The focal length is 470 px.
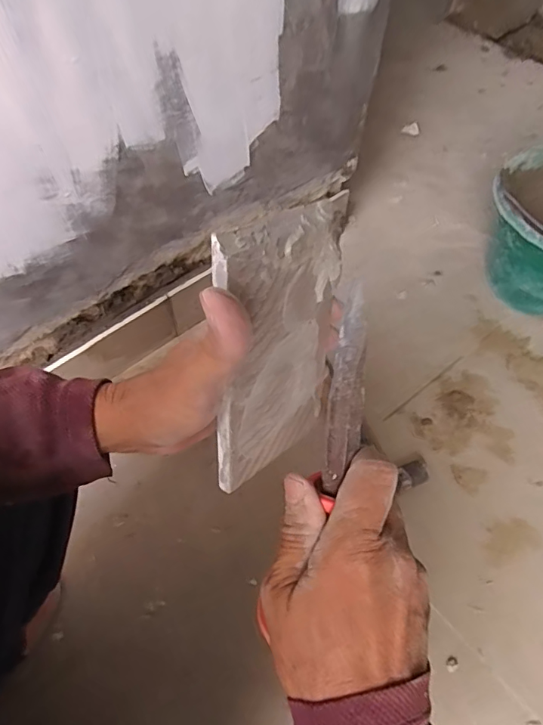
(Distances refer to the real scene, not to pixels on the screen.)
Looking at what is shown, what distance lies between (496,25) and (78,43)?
1.374m

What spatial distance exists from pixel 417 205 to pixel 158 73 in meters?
0.664

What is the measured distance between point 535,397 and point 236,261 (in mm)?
718

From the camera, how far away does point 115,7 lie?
17.72 inches

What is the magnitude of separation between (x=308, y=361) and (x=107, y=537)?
1.562ft

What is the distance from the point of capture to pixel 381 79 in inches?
51.36

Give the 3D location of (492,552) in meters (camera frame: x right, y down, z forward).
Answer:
(0.296, 0.267, 0.643)

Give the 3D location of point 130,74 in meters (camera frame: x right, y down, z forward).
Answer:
(-0.144, -0.275, 0.497)

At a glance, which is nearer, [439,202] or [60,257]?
[60,257]

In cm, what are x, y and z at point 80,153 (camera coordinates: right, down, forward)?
(-20.3, -20.9, 50.7)

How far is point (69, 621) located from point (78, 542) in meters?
0.100

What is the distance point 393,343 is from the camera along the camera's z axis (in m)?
0.842

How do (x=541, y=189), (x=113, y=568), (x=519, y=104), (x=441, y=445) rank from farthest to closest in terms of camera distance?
(x=519, y=104) > (x=541, y=189) > (x=441, y=445) > (x=113, y=568)

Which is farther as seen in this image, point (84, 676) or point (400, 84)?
point (400, 84)

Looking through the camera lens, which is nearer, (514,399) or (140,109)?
(140,109)

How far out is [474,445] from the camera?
2.406 feet

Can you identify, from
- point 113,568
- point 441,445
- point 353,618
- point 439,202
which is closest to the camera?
point 353,618

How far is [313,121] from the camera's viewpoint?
0.735 m

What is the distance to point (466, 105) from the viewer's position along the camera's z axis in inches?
49.59

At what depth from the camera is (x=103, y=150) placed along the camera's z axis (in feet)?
1.720

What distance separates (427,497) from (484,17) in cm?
134.8

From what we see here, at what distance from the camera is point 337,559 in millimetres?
203

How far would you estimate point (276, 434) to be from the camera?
300 mm
